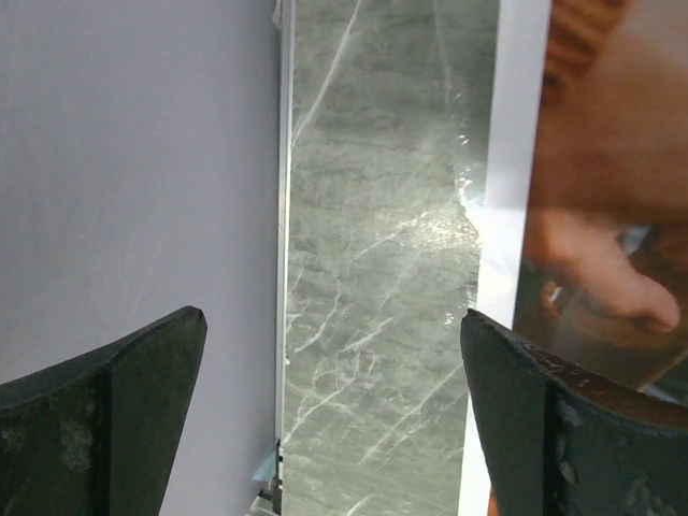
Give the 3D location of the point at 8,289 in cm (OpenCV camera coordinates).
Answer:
(-8.9, 0.8, 12.3)

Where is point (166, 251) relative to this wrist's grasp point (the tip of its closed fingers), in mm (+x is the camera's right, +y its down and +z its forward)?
(-64, -21, 30)

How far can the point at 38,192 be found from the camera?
0.406ft

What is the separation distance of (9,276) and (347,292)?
0.152m

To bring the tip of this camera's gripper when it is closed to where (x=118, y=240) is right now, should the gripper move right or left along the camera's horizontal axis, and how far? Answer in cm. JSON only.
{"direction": "left", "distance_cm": 7.1}

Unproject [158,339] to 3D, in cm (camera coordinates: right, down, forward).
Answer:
(-4.6, 2.0, 11.4)

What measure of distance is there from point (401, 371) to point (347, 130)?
0.132m

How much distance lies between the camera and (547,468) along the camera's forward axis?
3.26 inches

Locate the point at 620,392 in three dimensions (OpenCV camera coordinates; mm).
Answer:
(49, 24, 81)

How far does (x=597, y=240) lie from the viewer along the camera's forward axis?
18.1cm

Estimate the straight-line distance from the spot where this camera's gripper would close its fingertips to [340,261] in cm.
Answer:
8.9

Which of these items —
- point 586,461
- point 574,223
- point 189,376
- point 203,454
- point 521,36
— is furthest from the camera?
point 203,454

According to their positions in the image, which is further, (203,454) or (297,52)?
(203,454)

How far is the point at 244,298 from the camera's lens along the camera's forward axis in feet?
0.819

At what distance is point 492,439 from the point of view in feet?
0.374

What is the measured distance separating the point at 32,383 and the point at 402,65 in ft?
0.529

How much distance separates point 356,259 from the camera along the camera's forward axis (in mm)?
232

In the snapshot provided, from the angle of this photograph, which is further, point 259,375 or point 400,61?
point 259,375

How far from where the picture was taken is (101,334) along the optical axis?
0.159m

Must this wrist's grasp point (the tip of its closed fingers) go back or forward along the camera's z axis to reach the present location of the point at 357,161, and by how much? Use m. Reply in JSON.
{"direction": "forward", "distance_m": 0.059}

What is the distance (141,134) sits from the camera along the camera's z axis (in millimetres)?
153

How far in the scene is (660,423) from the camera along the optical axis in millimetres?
60

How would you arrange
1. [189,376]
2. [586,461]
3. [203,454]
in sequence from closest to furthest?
[586,461] → [189,376] → [203,454]

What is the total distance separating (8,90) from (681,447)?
0.474 feet

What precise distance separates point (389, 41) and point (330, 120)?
0.042 m

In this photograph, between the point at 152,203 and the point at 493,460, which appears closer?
the point at 493,460

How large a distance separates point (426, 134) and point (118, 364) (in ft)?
0.478
